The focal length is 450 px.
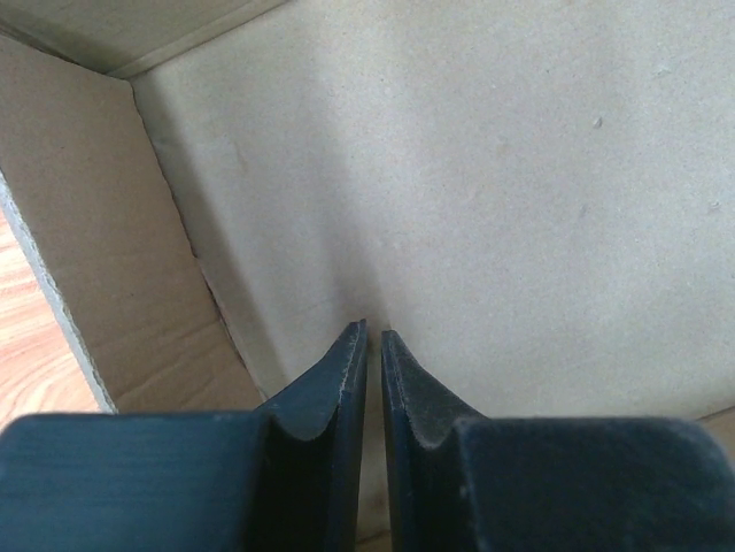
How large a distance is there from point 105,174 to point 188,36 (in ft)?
0.166

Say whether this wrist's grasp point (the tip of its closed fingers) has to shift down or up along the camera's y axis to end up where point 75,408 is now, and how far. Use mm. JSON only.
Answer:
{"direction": "down", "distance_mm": 29}

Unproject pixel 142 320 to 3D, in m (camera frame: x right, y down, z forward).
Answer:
(-0.058, 0.010, 0.112)

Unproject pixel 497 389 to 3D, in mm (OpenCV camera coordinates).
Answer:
(42, 37, 153)

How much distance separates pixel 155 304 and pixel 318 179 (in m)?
0.061

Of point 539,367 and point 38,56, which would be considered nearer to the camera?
point 38,56

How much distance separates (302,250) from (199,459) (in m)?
0.117

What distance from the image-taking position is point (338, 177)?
0.143m

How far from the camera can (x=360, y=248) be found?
0.146 m

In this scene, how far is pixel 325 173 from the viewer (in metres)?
0.143

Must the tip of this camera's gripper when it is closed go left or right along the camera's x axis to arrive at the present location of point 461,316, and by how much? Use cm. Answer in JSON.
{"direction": "right", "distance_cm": 2.9}

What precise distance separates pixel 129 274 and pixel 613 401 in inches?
6.14

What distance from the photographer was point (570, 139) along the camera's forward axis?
139 millimetres

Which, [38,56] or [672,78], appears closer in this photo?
[38,56]

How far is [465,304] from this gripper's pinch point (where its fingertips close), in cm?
3.3

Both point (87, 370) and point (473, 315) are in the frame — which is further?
point (473, 315)

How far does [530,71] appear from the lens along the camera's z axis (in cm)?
13.6

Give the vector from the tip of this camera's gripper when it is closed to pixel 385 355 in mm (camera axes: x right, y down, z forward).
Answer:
(4, 2, -28)

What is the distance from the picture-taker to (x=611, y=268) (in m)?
0.145

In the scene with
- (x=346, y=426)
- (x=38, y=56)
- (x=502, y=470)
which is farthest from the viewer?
(x=38, y=56)

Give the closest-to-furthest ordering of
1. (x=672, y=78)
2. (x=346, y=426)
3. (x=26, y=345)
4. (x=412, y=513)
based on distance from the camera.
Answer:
(x=412, y=513)
(x=346, y=426)
(x=672, y=78)
(x=26, y=345)

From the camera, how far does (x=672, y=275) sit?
145 mm

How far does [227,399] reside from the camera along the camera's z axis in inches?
5.34

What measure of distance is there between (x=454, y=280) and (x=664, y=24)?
0.323 feet

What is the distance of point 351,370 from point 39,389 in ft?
0.430

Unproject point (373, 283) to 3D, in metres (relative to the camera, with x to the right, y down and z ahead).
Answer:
(0.000, 0.001, 0.148)

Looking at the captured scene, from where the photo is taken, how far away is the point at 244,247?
0.146 m
